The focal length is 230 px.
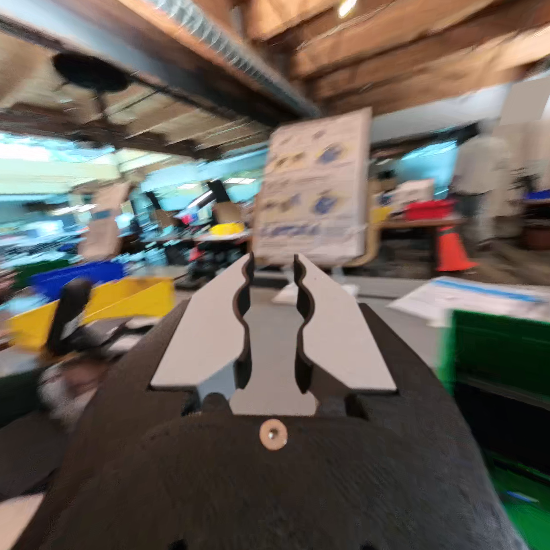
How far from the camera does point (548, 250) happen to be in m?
3.079

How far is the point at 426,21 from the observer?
309.3cm

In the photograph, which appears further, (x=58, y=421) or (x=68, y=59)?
(x=68, y=59)

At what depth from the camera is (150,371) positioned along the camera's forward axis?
0.219ft

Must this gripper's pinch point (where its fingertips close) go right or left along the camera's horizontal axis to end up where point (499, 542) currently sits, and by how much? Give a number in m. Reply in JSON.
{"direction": "right", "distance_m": 0.038}

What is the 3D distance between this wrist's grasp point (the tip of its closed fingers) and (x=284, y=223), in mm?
497

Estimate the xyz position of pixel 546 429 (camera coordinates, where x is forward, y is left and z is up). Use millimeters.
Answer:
(213, -251, -142)

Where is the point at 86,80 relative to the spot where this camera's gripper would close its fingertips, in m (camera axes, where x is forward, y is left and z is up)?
(1.306, 1.193, 1.215)

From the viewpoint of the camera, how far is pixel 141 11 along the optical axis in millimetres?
2062

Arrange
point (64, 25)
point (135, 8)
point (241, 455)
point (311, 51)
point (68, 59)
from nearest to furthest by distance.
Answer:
point (241, 455)
point (68, 59)
point (64, 25)
point (135, 8)
point (311, 51)

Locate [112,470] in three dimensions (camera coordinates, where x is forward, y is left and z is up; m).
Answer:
(0.045, 0.031, -0.038)

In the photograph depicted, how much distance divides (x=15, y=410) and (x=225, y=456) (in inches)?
17.98

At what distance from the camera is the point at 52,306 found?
58.2 cm

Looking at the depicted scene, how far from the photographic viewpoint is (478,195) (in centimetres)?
340.2

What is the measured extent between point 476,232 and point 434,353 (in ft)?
14.656

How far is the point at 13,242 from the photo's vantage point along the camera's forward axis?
4522mm

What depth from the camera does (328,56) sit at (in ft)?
12.145

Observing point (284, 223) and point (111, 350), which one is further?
point (284, 223)

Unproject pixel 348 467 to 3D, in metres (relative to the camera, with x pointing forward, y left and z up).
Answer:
(0.045, -0.014, -0.038)

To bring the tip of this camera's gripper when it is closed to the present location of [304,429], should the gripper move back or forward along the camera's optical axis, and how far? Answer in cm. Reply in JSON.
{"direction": "back", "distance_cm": 10.2}

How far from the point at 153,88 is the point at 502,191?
6.194m

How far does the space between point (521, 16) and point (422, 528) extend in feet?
20.698

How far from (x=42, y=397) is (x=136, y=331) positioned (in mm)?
135

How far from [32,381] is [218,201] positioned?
7.284 ft

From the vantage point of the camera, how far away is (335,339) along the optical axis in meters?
0.077

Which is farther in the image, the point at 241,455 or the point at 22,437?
the point at 22,437

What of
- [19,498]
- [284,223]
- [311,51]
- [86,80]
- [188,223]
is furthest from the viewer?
[311,51]
